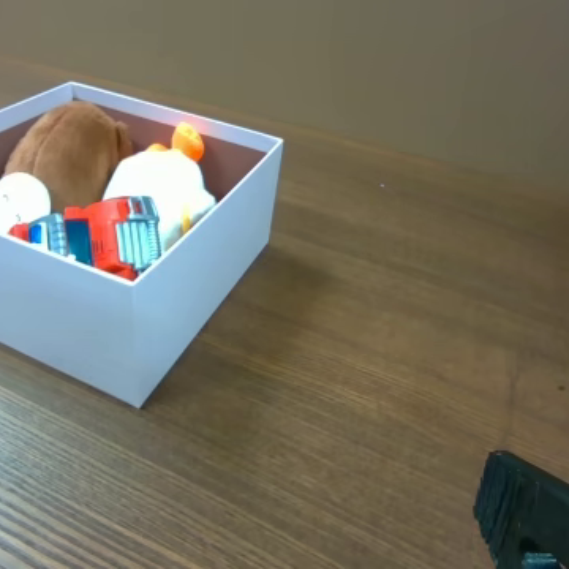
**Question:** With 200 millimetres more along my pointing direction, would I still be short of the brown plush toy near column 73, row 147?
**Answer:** yes

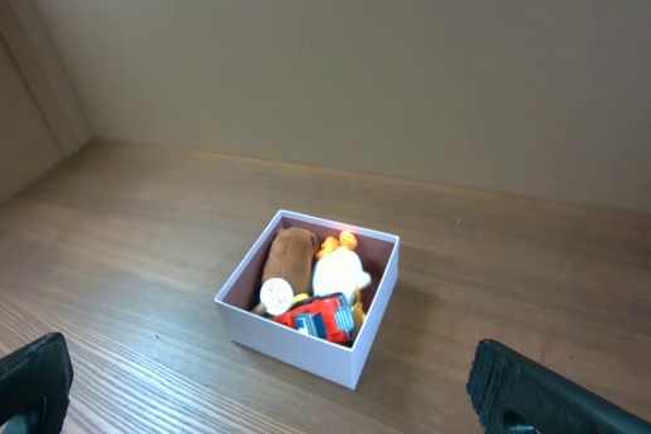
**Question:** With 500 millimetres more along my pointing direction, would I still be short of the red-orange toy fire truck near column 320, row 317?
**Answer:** no

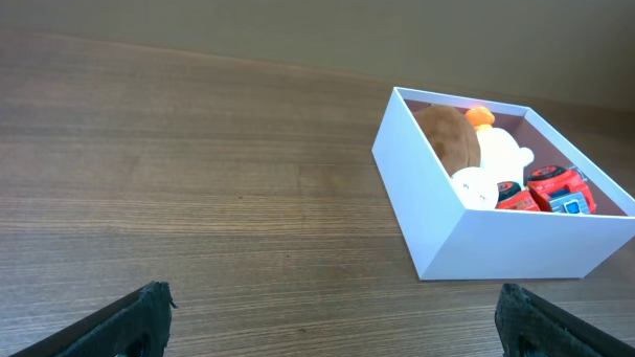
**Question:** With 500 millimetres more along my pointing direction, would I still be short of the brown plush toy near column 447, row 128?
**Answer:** no

